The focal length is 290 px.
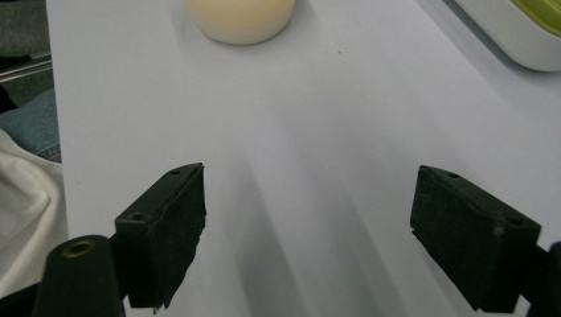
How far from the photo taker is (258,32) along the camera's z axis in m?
0.163

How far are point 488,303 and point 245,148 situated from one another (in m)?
0.109

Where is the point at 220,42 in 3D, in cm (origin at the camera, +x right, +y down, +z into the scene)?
(-3.6, -7.0, 17.5)

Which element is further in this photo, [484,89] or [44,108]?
[44,108]

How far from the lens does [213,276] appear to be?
12.0 centimetres

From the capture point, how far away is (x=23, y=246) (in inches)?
8.12

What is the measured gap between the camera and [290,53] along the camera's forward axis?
0.554ft

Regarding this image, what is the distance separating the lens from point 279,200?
0.132 m

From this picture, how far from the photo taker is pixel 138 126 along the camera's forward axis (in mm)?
152

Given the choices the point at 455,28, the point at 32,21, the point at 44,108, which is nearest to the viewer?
the point at 455,28

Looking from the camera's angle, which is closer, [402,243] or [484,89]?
[402,243]

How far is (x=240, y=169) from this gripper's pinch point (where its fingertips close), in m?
0.039

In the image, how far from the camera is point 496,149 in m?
0.139

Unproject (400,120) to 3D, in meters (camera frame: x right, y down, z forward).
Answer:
(0.062, -0.019, 0.147)

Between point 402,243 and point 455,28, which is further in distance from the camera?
point 455,28

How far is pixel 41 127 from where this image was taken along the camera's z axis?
276 millimetres

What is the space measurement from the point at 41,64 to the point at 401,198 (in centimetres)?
130.9

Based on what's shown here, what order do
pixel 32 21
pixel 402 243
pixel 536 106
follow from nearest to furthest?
pixel 402 243, pixel 536 106, pixel 32 21

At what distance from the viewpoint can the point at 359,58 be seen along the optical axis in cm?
16.5

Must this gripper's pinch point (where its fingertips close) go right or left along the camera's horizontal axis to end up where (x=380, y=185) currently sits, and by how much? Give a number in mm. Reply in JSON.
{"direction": "right", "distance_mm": 38}

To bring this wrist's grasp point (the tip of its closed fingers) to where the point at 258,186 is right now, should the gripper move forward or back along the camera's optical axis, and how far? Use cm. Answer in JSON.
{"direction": "forward", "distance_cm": 2.3}

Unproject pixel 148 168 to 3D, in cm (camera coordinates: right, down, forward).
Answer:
(-6.5, 0.5, 14.1)

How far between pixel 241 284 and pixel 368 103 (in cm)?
10.8

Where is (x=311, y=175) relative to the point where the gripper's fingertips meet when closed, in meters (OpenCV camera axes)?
(0.006, 0.001, 0.025)

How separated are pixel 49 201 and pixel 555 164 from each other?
0.335 m

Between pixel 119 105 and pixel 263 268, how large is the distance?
11.8 cm

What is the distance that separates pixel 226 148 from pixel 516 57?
0.535 feet
